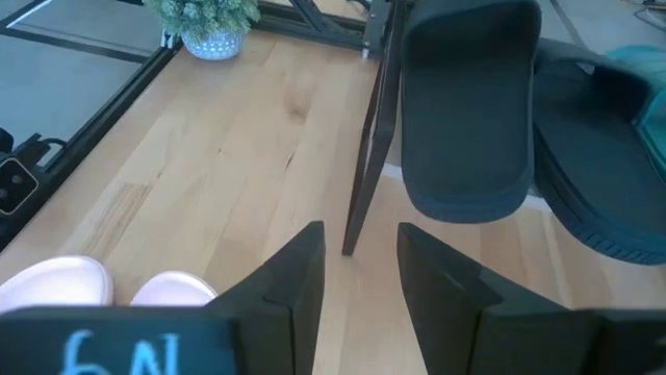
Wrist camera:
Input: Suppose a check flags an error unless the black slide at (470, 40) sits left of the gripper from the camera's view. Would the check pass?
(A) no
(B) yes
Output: (A)
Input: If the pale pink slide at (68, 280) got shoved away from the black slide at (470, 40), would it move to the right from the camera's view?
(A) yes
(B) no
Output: (B)
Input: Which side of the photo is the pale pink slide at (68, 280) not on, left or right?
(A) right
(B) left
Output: (A)
